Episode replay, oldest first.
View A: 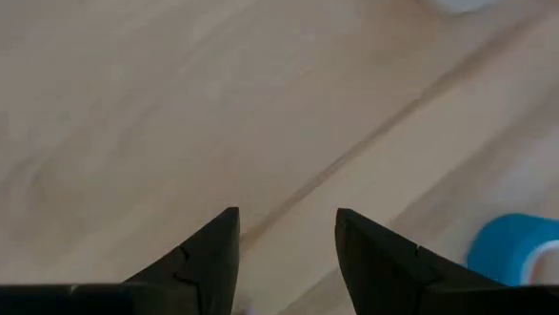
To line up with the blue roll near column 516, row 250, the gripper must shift right.
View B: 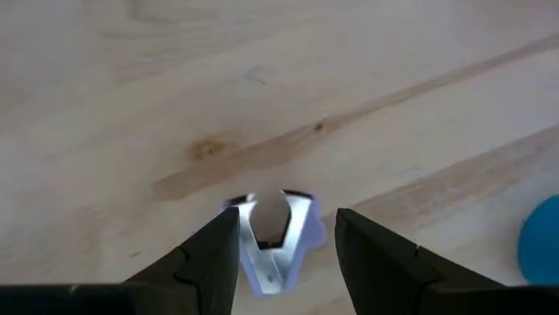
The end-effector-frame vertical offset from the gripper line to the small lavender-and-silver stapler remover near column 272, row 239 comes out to 3.4 centimeters down.
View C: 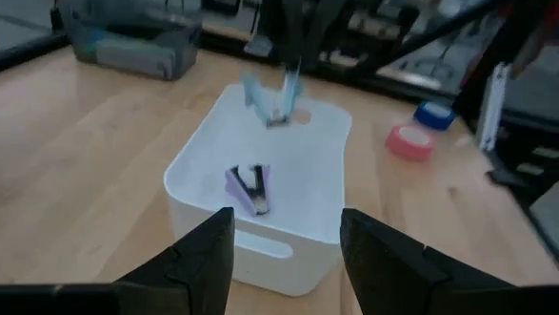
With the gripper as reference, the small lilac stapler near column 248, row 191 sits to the left.
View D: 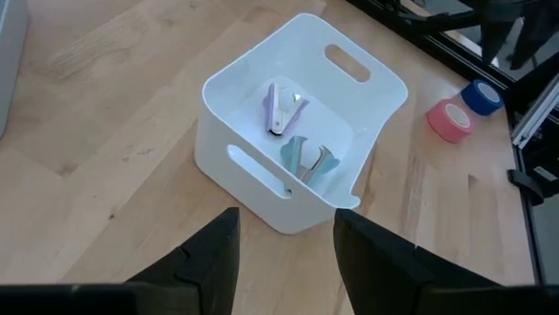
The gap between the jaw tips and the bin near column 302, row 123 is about 24.8 centimeters.
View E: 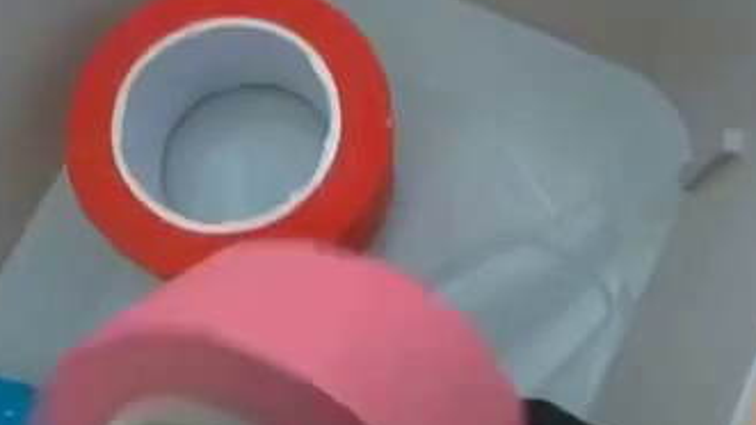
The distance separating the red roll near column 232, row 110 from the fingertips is 8.1 centimeters.
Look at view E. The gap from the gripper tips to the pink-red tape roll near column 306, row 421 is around 4.0 centimeters.
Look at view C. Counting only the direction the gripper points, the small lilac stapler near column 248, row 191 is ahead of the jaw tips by 18.5 centimeters.
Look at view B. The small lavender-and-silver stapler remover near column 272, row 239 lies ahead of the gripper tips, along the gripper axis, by 3.8 centimeters.
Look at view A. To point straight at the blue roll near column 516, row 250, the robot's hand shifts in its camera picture down.
